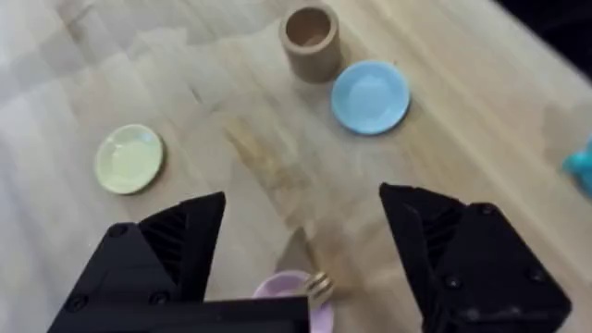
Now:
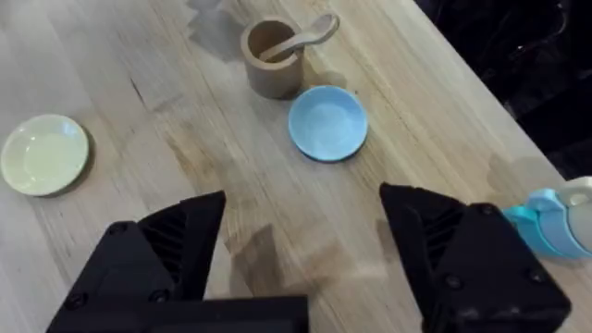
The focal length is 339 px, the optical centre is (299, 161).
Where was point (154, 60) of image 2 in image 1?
[206, 65]
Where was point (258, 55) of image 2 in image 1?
[296, 41]
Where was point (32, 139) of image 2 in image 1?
[119, 146]
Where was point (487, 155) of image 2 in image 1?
[541, 107]
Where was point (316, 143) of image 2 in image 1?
[361, 119]
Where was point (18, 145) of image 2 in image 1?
[108, 154]
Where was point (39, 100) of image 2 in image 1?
[118, 114]
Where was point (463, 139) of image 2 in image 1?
[514, 93]
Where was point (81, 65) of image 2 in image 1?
[147, 79]
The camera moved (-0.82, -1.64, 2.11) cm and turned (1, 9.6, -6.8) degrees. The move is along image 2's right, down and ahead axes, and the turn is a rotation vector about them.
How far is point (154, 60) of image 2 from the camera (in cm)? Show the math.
Match in image 1: (206, 65)
Lens distortion: small
Without the rotation = (206, 65) rotated by (-1, -9.6, 6.8) degrees = (155, 51)
Disparity in y = 51 - 60 = -9 px, too small to triangulate
Estimated depth ≈ 35.9 cm
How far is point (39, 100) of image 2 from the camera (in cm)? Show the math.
Match in image 1: (118, 114)
Lens distortion: small
Without the rotation = (118, 114) rotated by (-1, -9.6, 6.8) degrees = (46, 88)
Disparity in y = 88 - 100 = -12 px
Pixels from centre = 88 - 161 = -73 px
Depth = (focal length · move down - pixels from centre · move ahead) / disparity = (339 · (-1.64) - (-73) · 2.11) / (-12) = (-555.96 - (-154.03)) / (-12) = -401.93 / (-12) = 33.5 cm
